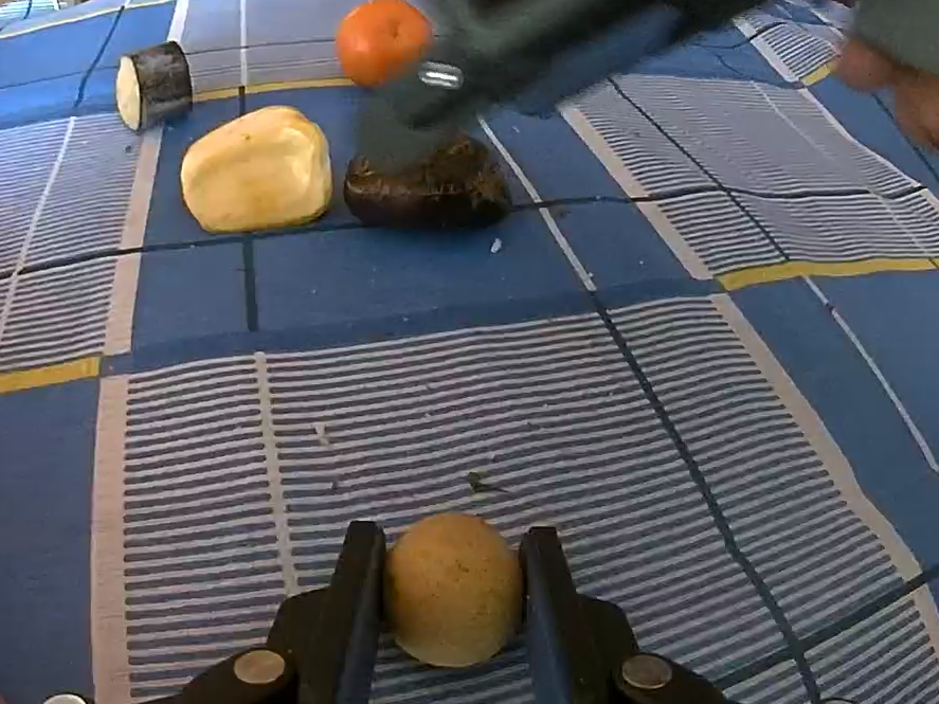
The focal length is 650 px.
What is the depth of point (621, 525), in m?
0.13
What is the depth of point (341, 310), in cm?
17.3
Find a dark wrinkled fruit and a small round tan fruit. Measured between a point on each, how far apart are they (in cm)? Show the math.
Dark wrinkled fruit: at (455, 188), depth ≈ 18.4 cm
Small round tan fruit: at (450, 575), depth ≈ 10.4 cm
Gap in the image plane ≈ 8.7 cm
Depth gap = 18.4 - 10.4 = 8.0 cm
Total distance = sqrt(gap in the image plane^2 + depth gap^2) = sqrt(8.7^2 + 8.0^2) = 11.8 cm
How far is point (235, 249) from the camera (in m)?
0.19
